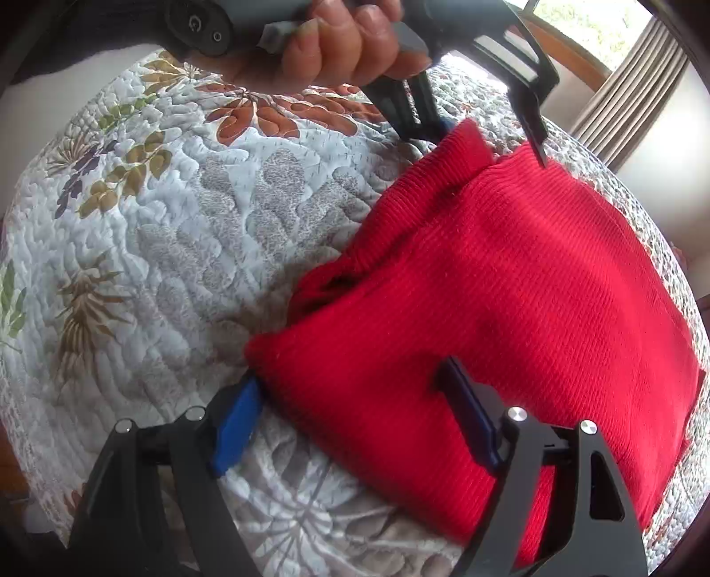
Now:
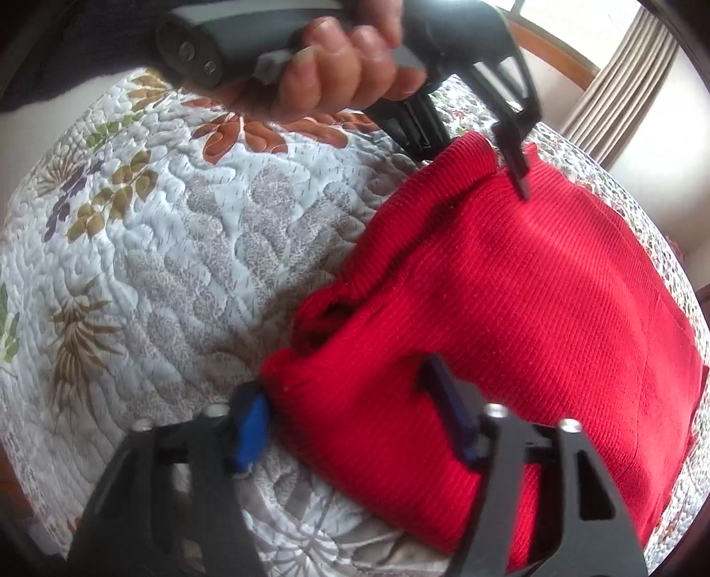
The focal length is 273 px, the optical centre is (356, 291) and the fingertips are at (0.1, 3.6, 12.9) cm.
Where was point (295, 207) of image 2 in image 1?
[305, 188]
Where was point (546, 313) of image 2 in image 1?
[543, 298]
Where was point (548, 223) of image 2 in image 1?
[549, 214]
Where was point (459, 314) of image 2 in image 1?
[459, 292]
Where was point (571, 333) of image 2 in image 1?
[567, 320]
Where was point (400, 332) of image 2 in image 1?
[403, 306]
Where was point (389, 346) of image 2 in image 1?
[391, 320]
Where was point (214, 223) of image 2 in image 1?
[226, 200]
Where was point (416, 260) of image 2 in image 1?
[418, 240]
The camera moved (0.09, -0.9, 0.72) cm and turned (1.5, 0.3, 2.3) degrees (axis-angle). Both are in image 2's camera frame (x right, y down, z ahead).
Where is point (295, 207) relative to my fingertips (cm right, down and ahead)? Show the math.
In image 1: (305, 188)
Lens distortion: small
Corrected for the turn = (305, 188) rotated by (-1.5, -0.3, -2.3) degrees = (300, 198)
Disparity in y = 198 - 207 = -9 px, too small to triangulate
Estimated depth ≈ 15.6 cm
Right of the camera ≈ -3.7 cm
Down from the camera ≈ -5.0 cm
From the fingertips = (right, down, depth) - fingertips = (-3.7, -5.0, 15.6) - (0.1, 3.6, 12.9) = (-3.8, -8.6, 2.7) cm
Between the fingers? no
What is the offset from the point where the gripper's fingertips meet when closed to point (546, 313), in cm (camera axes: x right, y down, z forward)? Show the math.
In image 1: (543, 298)
Lens distortion: too large to triangulate
Estimated depth ≈ 11.9 cm
Right of the camera ≈ 10.1 cm
Down from the camera ≈ 1.2 cm
From the fingertips = (right, down, depth) - fingertips = (10.1, 1.2, 11.9) - (0.1, 3.6, 12.9) = (10.0, -2.4, -1.0) cm
Between the fingers? no
